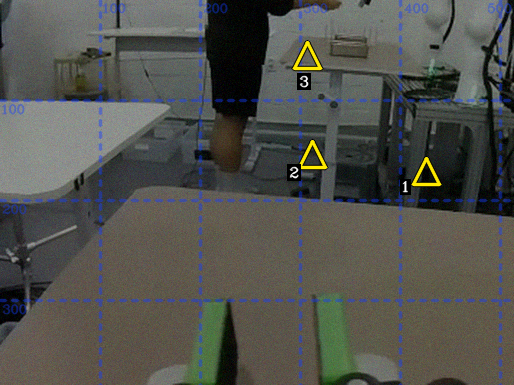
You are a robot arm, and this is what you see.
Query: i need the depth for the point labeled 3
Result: Approx. 2.39 meters
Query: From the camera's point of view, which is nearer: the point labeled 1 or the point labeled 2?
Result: The point labeled 1
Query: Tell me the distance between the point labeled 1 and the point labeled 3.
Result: Approx. 0.95 meters
